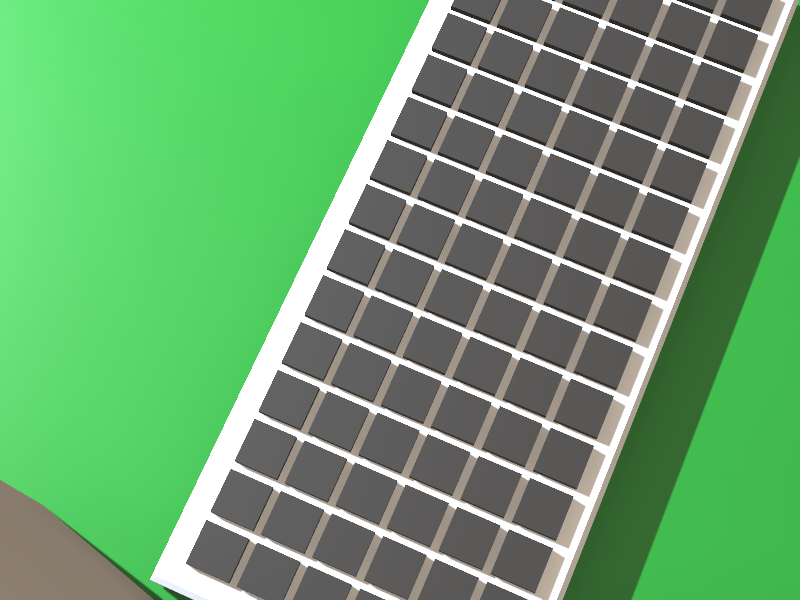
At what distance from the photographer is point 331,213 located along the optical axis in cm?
49.8

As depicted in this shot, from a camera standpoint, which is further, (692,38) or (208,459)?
(692,38)

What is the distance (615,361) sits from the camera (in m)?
0.48

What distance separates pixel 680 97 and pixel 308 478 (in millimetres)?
198

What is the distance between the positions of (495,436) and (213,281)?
0.394ft

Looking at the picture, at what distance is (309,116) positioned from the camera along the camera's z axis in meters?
0.53

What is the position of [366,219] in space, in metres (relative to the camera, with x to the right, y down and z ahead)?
(-0.012, -0.029, 0.494)

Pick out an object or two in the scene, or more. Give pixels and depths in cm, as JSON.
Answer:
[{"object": "keyboard", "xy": [480, 306], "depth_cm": 48.7}]

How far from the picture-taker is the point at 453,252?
490 mm

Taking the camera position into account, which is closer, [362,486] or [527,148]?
[362,486]

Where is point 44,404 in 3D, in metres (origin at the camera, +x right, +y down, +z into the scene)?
(-0.128, 0.038, 0.492)

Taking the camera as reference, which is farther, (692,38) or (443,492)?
(692,38)

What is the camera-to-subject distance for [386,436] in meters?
0.47

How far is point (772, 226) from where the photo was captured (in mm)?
511

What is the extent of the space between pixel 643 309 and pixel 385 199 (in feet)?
0.33

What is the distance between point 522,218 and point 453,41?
0.07 metres

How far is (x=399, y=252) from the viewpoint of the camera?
1.609 ft

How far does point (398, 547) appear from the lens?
1.508 feet
